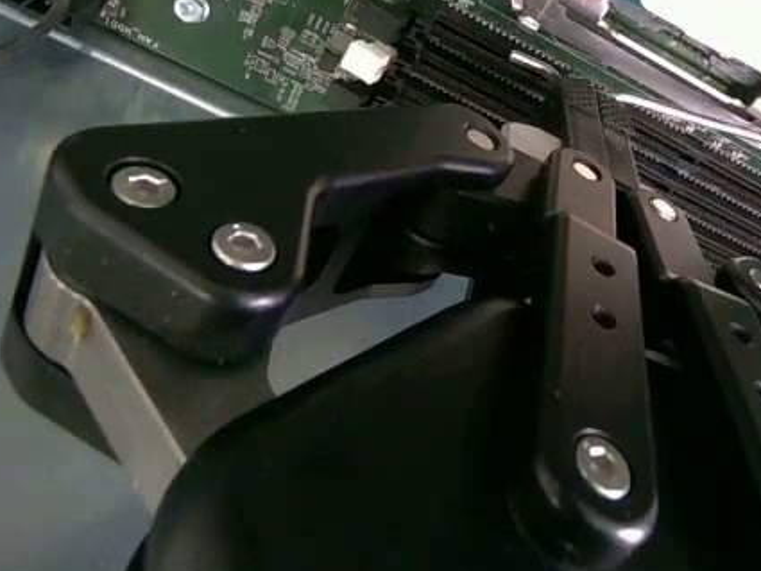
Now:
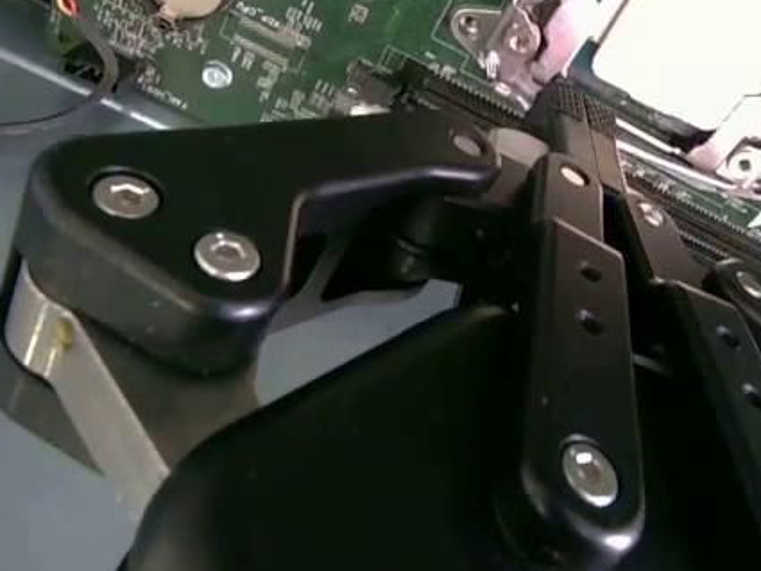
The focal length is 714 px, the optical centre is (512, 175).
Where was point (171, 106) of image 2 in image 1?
[139, 45]
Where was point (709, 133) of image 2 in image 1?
out of view
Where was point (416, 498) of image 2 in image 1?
on the gripper
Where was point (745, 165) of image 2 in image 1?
out of view
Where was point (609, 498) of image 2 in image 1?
on the gripper
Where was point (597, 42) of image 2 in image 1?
out of view
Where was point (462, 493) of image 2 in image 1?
on the gripper
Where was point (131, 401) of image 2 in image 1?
on the gripper
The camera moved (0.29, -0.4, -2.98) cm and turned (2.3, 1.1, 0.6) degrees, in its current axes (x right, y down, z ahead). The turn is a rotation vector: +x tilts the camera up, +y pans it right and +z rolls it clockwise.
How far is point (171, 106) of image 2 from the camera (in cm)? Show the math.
In image 1: (139, 45)
Lens distortion: small
Without the rotation = (139, 45) rotated by (-2.3, -1.1, -0.6) degrees = (123, 77)
Shift in x = 123 - 171 = -48 px
Pixels from centre = 123 - 512 = -389 px
Depth = (focal length * move right - pixels from centre * move ahead) / shift = (714 * 0.29 - (-389) * (-2.98)) / (-48) = (207.06 - 1159.22) / (-48) = -952.16 / (-48) = 19.8 cm
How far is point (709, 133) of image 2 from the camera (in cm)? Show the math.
In image 1: out of view, so can't triangulate
Depth by eye ~ 18.6 cm
